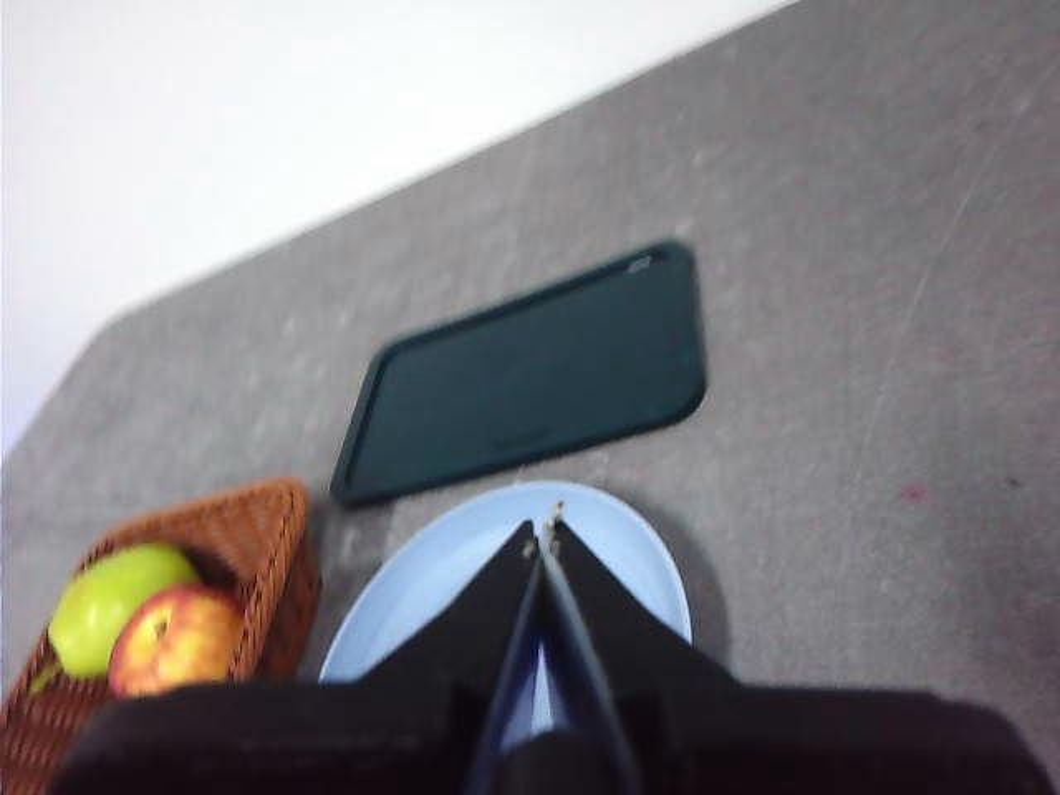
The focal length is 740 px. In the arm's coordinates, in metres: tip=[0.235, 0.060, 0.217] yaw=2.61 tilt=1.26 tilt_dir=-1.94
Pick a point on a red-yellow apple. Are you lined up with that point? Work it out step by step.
Red-yellow apple: at (183, 636)
Going straight down, the gripper lands: below the picture
Error right in the picture ≈ -0.273 m
Error up in the picture ≈ 0.135 m
Picture right, in the arm's axes = (cos(yaw), sin(yaw)) = (cos(2.61), sin(2.61)) = (-0.862, 0.507)
Picture up, in the arm's axes = (-sin(yaw), cos(yaw)) = (-0.507, -0.862)
Move = error right * picture right + error up * picture up = -0.273 * (-0.862, 0.507) + 0.135 * (-0.507, -0.862) = (0.167, -0.255) m
Goal = tip + move = (0.235, 0.060) + (0.167, -0.255) = (0.402, -0.195) m
Distance to move = sqrt(0.167^2 + (-0.255)^2) = 0.305 m
Lined up (within 0.02 m)? 0.305 >= 0.02, so no
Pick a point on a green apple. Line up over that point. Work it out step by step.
Green apple: at (105, 595)
Going straight down, the gripper lands: below the picture
Error right in the picture ≈ -0.345 m
Error up in the picture ≈ 0.176 m
Picture right, in the arm's axes = (cos(yaw), sin(yaw)) = (cos(2.61), sin(2.61)) = (-0.862, 0.507)
Picture up, in the arm's axes = (-sin(yaw), cos(yaw)) = (-0.507, -0.862)
Move = error right * picture right + error up * picture up = -0.345 * (-0.862, 0.507) + 0.176 * (-0.507, -0.862) = (0.208, -0.327) m
Goal = tip + move = (0.235, 0.060) + (0.208, -0.327) = (0.443, -0.267) m
Distance to move = sqrt(0.208^2 + (-0.327)^2) = 0.388 m
Already lined up (within 0.02 m)? 0.388 >= 0.02, so no
